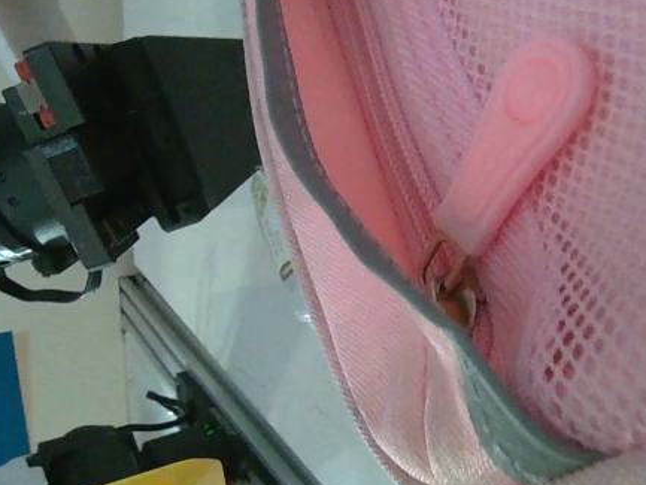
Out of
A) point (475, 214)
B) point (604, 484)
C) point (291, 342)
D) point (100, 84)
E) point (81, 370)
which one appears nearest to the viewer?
point (604, 484)

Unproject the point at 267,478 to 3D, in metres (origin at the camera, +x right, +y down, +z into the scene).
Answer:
(-0.042, 0.181, 0.441)

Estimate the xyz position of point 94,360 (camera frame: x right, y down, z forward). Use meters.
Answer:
(-0.299, 0.155, 0.777)

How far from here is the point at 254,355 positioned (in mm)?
445

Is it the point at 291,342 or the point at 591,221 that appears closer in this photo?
the point at 591,221

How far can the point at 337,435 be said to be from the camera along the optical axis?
356 millimetres

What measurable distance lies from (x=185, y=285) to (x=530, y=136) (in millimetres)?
501

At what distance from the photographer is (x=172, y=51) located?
0.637ft

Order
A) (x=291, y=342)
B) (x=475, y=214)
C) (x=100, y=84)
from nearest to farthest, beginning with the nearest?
(x=475, y=214) < (x=100, y=84) < (x=291, y=342)

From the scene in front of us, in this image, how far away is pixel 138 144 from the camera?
207mm

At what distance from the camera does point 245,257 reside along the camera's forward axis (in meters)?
0.433

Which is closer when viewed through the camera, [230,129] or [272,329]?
[230,129]

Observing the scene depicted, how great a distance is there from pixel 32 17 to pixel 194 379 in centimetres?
40.9

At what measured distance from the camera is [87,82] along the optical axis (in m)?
0.187

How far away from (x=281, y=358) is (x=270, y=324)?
25 millimetres

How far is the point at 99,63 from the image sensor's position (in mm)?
196

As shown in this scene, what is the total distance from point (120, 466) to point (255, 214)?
0.728 ft

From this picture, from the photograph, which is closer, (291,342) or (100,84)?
(100,84)

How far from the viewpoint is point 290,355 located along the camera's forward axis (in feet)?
1.294

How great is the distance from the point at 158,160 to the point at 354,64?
4.64 inches

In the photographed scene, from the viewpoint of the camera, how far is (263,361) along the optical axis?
0.433 m

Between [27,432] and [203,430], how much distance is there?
1.179 ft

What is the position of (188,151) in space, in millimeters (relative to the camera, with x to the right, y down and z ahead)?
(-45, -31, 203)
